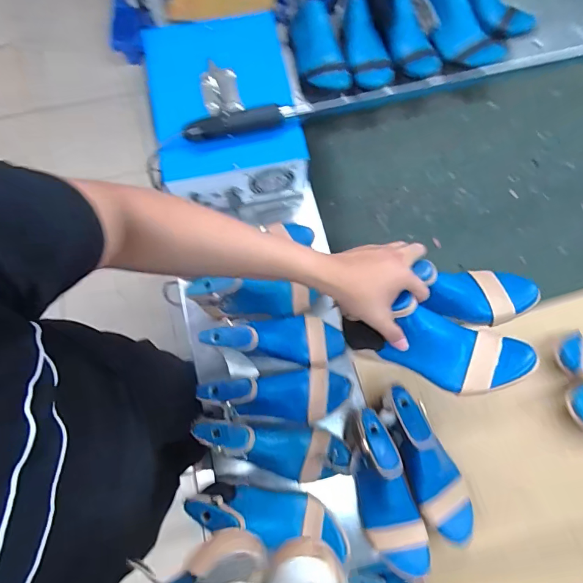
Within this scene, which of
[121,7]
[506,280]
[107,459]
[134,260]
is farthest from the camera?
[121,7]

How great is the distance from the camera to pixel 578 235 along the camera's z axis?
0.86 meters

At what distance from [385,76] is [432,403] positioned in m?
0.69

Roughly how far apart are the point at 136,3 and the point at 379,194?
6.588ft

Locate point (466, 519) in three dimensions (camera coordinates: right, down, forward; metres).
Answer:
(0.270, 0.352, 0.634)

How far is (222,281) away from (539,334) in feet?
1.94

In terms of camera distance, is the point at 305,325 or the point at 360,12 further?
the point at 360,12

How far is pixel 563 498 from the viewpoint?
66.9cm

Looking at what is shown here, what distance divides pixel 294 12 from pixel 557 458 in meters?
1.01

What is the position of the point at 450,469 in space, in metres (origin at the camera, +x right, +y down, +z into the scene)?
(0.251, 0.281, 0.651)

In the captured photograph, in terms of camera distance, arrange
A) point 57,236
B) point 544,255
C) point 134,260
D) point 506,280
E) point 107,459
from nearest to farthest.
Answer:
point 57,236 → point 134,260 → point 506,280 → point 107,459 → point 544,255

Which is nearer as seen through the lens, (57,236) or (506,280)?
(57,236)

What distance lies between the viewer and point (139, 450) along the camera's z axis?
734mm

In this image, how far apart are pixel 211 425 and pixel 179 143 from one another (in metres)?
0.49

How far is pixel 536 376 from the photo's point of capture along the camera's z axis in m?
0.74

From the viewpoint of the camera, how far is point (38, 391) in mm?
236

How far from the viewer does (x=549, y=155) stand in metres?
0.91

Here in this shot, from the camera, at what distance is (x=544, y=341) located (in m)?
0.76

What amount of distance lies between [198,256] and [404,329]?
10.63 inches

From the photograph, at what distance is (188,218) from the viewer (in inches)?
16.67

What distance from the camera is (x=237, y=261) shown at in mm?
456

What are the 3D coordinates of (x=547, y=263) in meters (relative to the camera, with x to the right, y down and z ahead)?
(0.528, -0.059, 0.850)

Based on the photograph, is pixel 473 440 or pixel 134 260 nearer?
pixel 134 260
